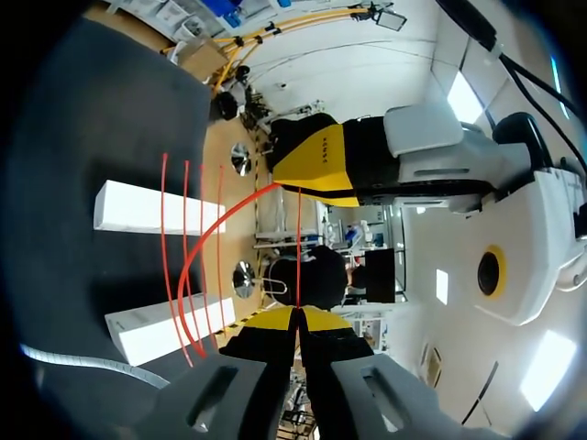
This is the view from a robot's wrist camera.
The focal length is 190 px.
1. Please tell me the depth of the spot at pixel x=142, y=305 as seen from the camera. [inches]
10.8 in.
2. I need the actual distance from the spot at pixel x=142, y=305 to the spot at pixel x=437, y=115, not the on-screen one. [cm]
49.0 cm.
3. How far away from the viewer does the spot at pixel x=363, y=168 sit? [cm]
7.4 cm.
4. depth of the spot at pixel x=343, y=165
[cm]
7.6 cm.
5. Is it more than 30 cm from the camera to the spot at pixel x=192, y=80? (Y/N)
Y.
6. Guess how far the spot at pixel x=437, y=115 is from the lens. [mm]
61 mm.
